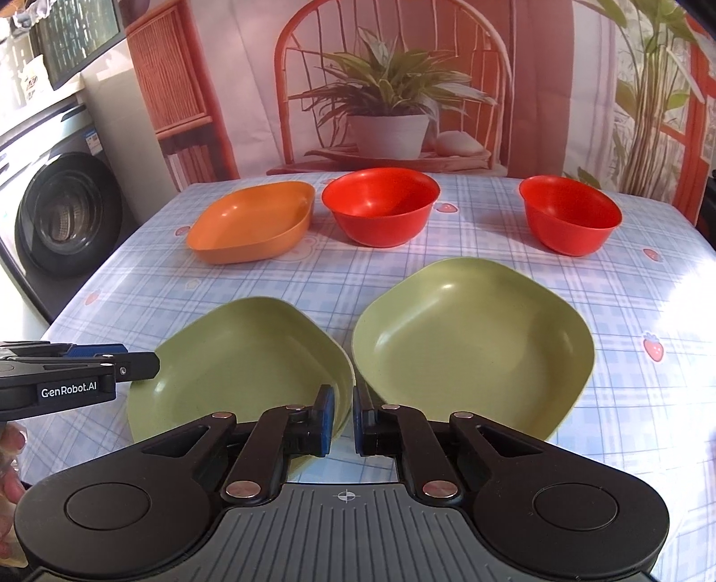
Operator: Give the pixel coordinates of the orange plate.
Robot: (255, 222)
Operator: At which pixel can you see the washing machine, and how far away, in millimeters?
Robot: (63, 215), 1016 mm
Operator: From the viewpoint of this shot, is the surface at (324, 290) under 200 mm away?
Robot: No.
